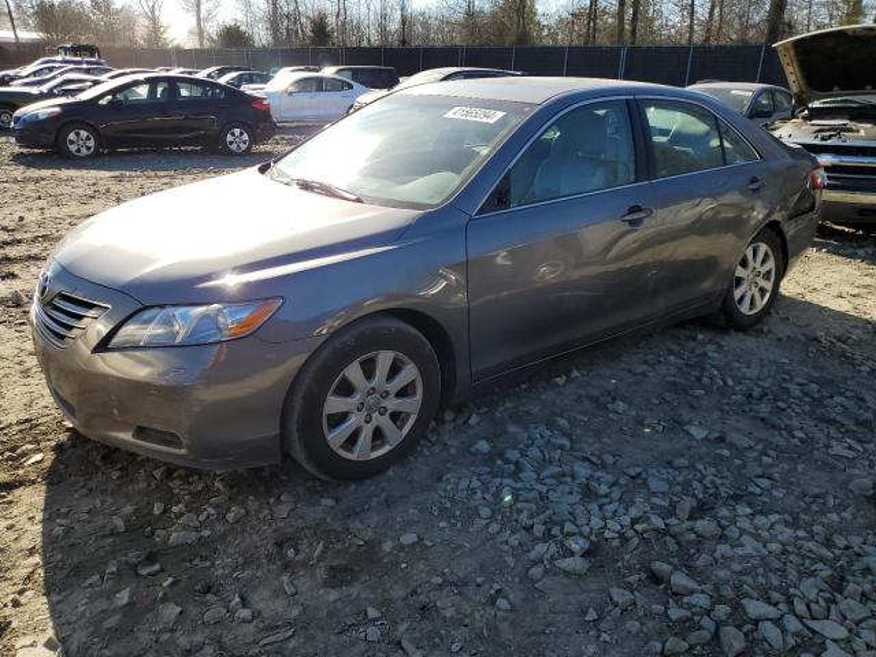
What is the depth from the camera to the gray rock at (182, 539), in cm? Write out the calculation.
Edge pixels: (168, 539), (197, 536)
Physical size across the view: about 11.5 cm
Size in pixels = sqrt((197 - 168)^2 + (539 - 536)^2) = 29 px
Focal length: about 740 px
Distance from the camera = focal length * physical size / size in pixels = 740 * 11.5 / 29 = 293.4 cm
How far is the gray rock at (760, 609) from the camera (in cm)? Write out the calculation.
Edge pixels: (741, 603), (780, 612)
Physical size across the view: about 13.9 cm
Size in pixels = sqrt((780 - 741)^2 + (612 - 603)^2) = 40 px
Distance from the camera = focal length * physical size / size in pixels = 740 * 13.9 / 40 = 257.1 cm
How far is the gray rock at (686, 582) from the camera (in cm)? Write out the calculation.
Edge pixels: (670, 586), (700, 586)
Physical size across the view: about 10.8 cm
Size in pixels = 700 - 670 = 30 px
Distance from the camera = focal length * physical size / size in pixels = 740 * 10.8 / 30 = 266.4 cm
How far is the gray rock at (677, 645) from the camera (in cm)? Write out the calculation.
Edge pixels: (663, 645), (688, 645)
Physical size across the view: about 8.1 cm
Size in pixels = 688 - 663 = 25 px
Distance from the camera = focal length * physical size / size in pixels = 740 * 8.1 / 25 = 239.8 cm
